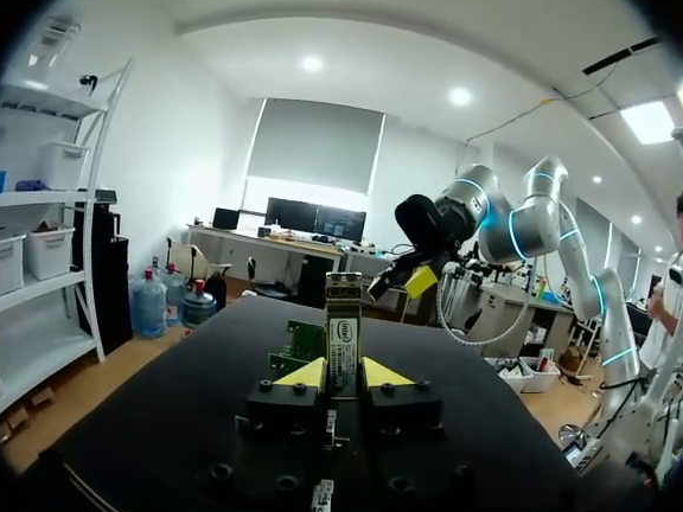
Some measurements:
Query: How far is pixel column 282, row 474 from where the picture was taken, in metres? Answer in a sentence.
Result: The camera sees pixel column 282, row 474 at a depth of 0.045 m.
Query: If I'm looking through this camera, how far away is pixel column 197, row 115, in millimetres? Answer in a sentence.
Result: From the viewpoint of this photo, pixel column 197, row 115 is 1992 mm away.
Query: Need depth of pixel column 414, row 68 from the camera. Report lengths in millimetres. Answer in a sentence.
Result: Pixel column 414, row 68 is at a depth of 1687 mm.
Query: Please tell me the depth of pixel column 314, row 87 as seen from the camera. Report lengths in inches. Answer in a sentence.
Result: From the viewpoint of this photo, pixel column 314, row 87 is 94.7 in away.
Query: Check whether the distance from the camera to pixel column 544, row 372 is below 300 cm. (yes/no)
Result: yes
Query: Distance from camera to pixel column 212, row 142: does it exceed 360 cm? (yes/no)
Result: no
